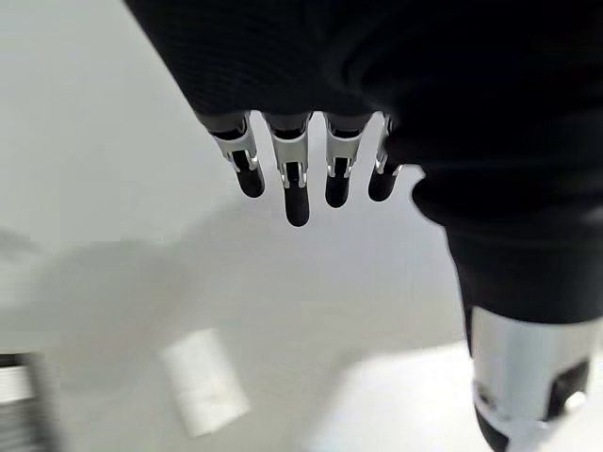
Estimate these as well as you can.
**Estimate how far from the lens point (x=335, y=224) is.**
~0.513 meters.

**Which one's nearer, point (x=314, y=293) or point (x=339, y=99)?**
Point (x=339, y=99).

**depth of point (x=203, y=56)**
~0.074 meters.

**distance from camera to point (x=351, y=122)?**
~0.151 meters.

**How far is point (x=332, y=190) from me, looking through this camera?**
~0.242 meters.

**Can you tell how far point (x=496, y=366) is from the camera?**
~0.111 meters.

